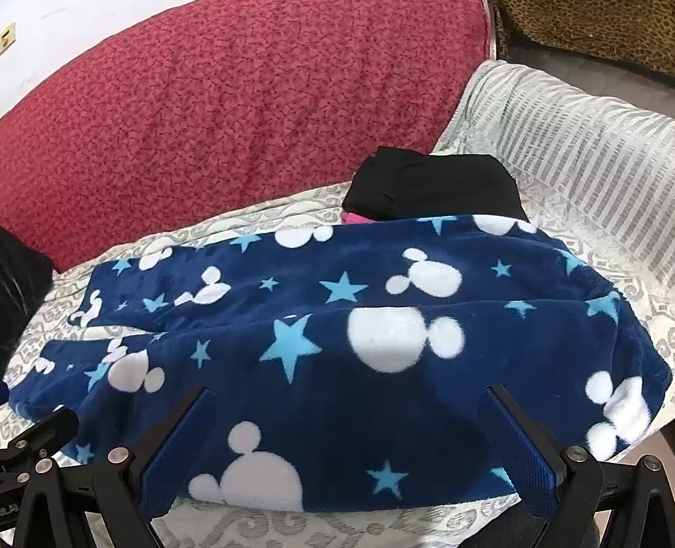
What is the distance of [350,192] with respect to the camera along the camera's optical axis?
0.544 m

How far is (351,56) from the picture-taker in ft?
1.619

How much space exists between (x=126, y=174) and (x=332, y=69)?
1.452ft

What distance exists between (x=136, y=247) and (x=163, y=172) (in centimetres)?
15.7

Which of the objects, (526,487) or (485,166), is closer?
(526,487)

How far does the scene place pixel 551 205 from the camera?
1.559 feet

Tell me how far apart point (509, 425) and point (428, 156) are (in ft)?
1.906

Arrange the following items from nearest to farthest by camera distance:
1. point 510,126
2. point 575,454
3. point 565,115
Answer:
point 575,454 < point 565,115 < point 510,126

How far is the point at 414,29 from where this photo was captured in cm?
48.9

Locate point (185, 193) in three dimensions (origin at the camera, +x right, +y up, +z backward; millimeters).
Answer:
(-301, 162, -561)

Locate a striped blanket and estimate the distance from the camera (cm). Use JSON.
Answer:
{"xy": [602, 153], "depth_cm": 35.3}

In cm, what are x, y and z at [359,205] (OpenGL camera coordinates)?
(3.6, 11.6, -52.3)

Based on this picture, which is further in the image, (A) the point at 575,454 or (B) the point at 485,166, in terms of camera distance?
(B) the point at 485,166

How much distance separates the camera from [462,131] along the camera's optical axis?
24.24 inches

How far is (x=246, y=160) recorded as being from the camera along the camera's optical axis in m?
0.554

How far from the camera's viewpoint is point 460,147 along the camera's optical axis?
62.8 centimetres

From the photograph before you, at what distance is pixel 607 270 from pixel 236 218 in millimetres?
655

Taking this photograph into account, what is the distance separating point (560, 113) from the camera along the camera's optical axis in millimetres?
419
